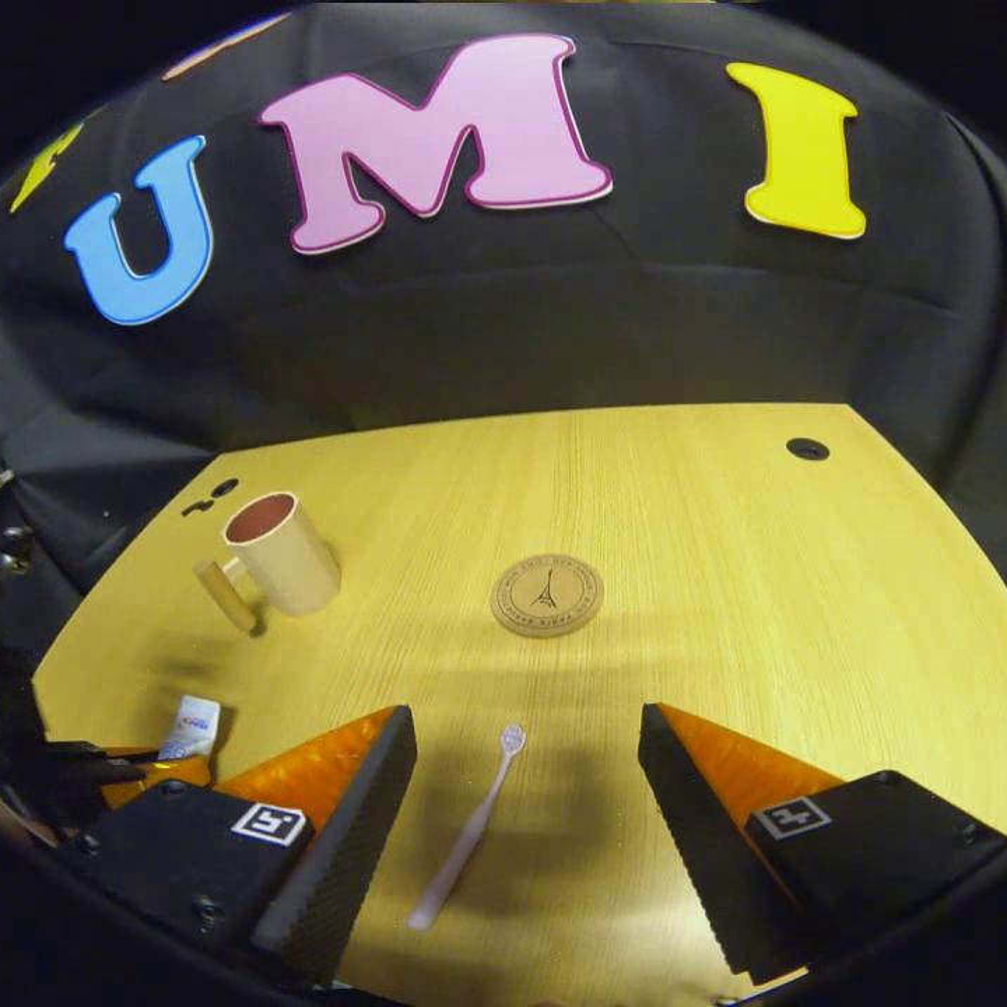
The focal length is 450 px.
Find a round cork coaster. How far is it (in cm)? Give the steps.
Pixel: (551, 589)
Edges: (493, 595), (600, 595)
Size in pixels = 600 − 493 = 107 px
Physical size ≈ 8.4 cm
Distance = focal length × physical size / size in pixels = 450 × 8.4 / 107 = 35.3 cm
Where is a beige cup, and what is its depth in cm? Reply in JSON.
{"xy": [272, 536], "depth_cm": 31.7}
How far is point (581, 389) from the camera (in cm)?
57.6
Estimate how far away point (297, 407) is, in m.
0.62
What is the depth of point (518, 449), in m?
0.55
